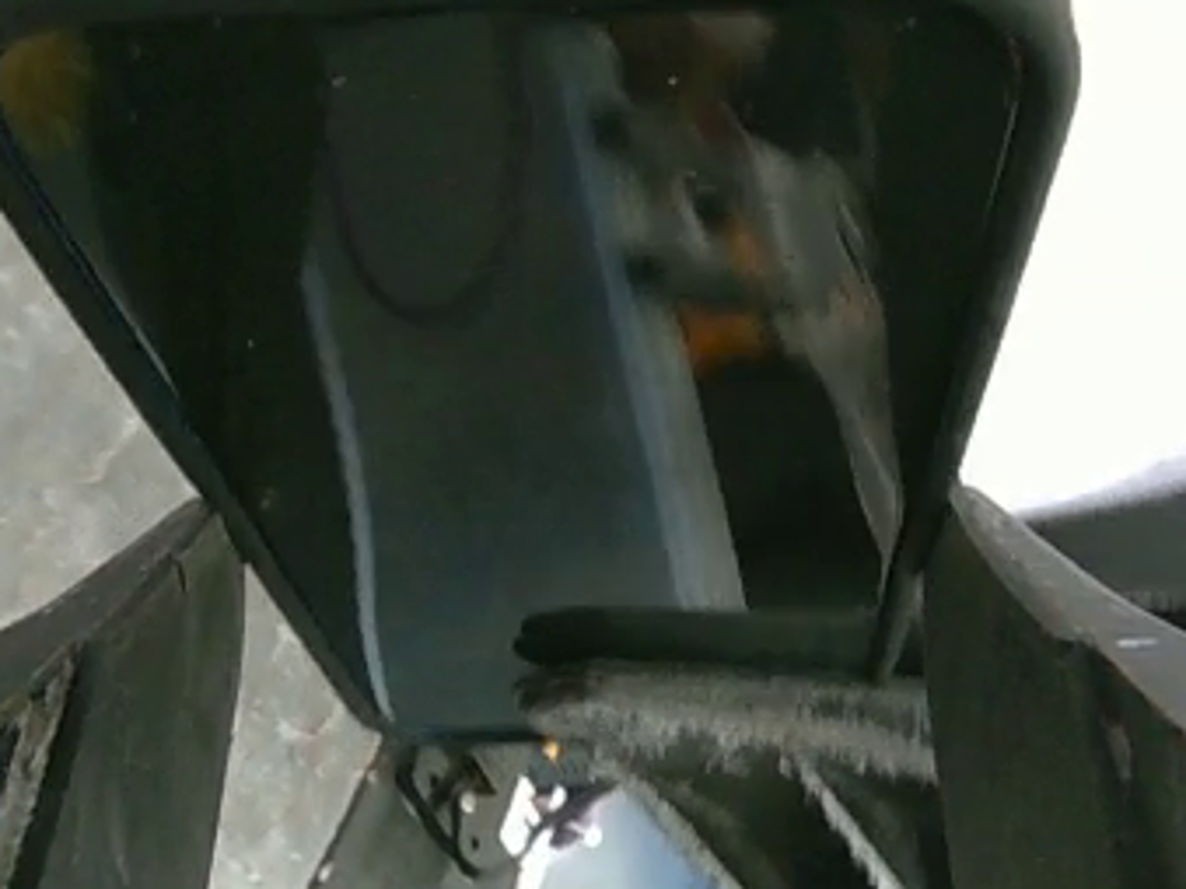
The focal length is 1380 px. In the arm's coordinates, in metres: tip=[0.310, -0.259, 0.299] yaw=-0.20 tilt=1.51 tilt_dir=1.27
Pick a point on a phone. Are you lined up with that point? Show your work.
Phone: at (540, 229)
Where the gripper would land if lowered straight down: left of the image
Error right in the image ≈ -0.049 m (as if seen from straight overhead; perspective puts the point's pixel right of the landing spot)
Error up in the image ≈ -0.005 m
Image right, in the arm's axes = (cos(yaw), sin(yaw)) = (cos(-0.20), sin(-0.20)) = (0.980, -0.199)
Image up, in the arm's axes = (-sin(yaw), cos(yaw)) = (0.199, 0.980)
Move = error right * image right + error up * image up = -0.049 * (0.980, -0.199) + (-0.005) * (0.199, 0.980) = (-0.049, 0.005) m
Goal = tip + move = (0.310, -0.259) + (-0.049, 0.005) = (0.261, -0.254) m
Distance to move = sqrt((-0.049)^2 + 0.005^2) = 0.049 m
Lined up (within 0.02 m)? 0.049 >= 0.02, so no
